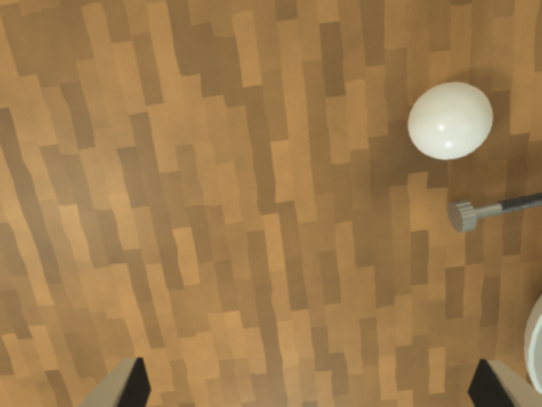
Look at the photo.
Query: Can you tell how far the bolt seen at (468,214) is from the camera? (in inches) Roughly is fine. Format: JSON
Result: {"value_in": 8}
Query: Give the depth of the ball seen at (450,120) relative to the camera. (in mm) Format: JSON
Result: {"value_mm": 167}
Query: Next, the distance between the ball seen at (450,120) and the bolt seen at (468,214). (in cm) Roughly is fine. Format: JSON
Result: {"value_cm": 6}
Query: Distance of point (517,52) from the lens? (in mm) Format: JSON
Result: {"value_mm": 194}
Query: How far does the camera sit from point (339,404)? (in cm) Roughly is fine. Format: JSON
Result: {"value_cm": 26}
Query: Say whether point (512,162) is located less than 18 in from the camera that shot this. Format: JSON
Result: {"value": true}
